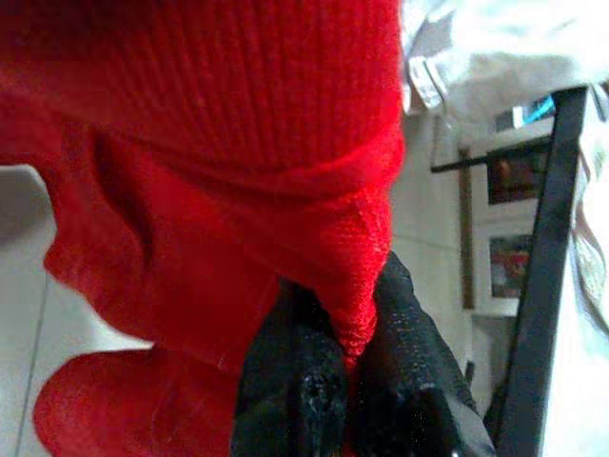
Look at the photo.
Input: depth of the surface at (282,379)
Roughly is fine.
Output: Close to 55 mm.
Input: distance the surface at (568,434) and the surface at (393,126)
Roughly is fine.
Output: It comes to 197 mm.
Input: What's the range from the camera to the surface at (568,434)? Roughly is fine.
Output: Somewhere near 176 mm.
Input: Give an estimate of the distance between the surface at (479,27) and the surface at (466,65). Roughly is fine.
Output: It comes to 75 mm.
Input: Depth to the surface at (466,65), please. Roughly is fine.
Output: I'd say 288 mm.
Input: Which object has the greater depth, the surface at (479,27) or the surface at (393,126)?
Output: I think the surface at (479,27).
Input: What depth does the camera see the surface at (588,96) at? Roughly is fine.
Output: Roughly 281 mm.
